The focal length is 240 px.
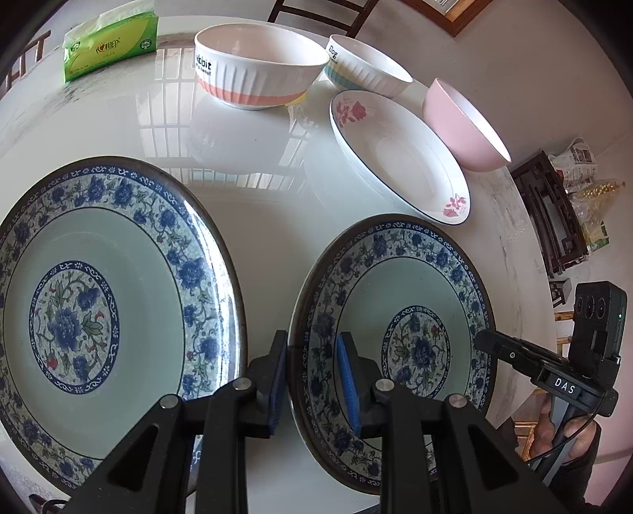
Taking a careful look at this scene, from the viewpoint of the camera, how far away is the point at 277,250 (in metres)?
0.144

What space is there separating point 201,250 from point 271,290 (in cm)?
4.5

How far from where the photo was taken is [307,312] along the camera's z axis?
0.117m

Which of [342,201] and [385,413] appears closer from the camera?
[385,413]

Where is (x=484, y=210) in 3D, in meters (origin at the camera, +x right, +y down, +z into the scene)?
(0.260, -0.095, 0.290)

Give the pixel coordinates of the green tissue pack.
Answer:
(107, 48)

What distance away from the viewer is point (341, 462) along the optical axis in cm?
9.9

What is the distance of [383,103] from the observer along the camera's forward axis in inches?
8.41

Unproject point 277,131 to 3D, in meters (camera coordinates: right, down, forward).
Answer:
(-0.029, -0.118, 0.176)

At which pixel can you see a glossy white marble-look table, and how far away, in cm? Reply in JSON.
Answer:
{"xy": [257, 158], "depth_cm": 16.0}

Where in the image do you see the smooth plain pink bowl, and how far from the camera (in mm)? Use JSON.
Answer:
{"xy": [463, 127], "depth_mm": 192}

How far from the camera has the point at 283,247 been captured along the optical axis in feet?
0.479

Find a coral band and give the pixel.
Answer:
(254,100)

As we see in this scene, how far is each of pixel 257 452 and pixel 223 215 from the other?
0.139 metres

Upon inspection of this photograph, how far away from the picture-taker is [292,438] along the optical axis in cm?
11.2

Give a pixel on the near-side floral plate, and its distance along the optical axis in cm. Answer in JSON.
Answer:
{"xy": [415, 285], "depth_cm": 17.0}

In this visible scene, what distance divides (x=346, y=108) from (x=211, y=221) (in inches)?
7.05

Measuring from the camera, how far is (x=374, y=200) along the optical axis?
191 millimetres

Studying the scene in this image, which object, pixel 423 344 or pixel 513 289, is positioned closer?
pixel 423 344

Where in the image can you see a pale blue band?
(340,80)

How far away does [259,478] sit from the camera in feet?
0.317

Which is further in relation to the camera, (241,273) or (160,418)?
(241,273)
